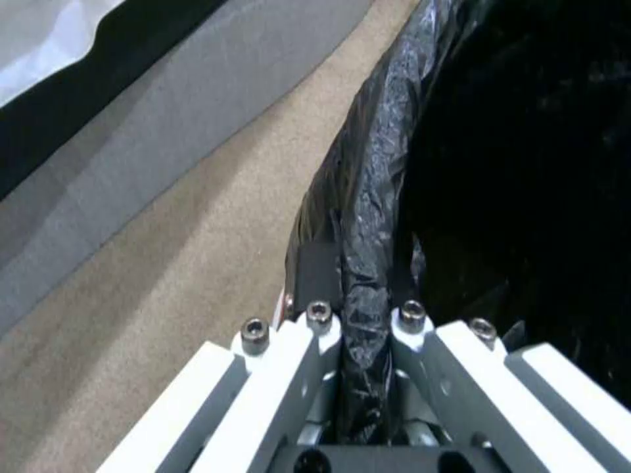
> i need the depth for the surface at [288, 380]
7.0 centimeters.
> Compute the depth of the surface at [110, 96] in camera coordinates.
36.3 centimeters.
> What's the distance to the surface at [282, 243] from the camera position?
52.3 centimeters.
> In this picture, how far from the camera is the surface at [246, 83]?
57.4 centimeters.
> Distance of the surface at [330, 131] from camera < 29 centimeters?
No.
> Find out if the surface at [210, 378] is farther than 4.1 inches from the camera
No.
